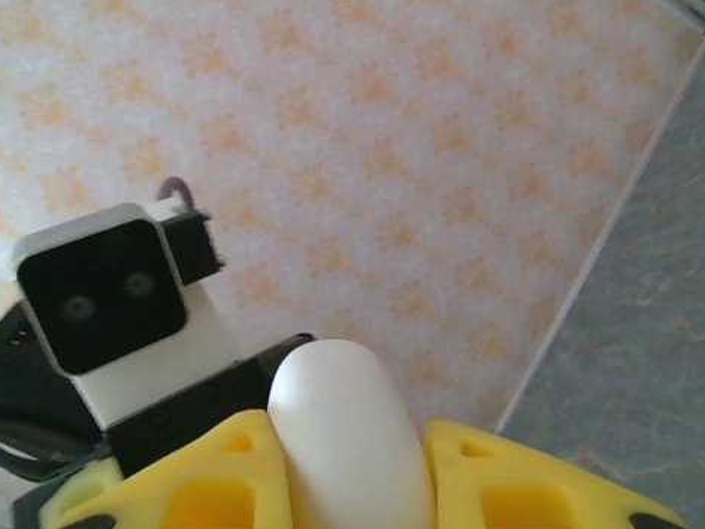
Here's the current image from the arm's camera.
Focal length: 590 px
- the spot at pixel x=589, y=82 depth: 30.1 inches
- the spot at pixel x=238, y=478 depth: 2.9 inches
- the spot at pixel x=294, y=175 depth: 28.2 inches
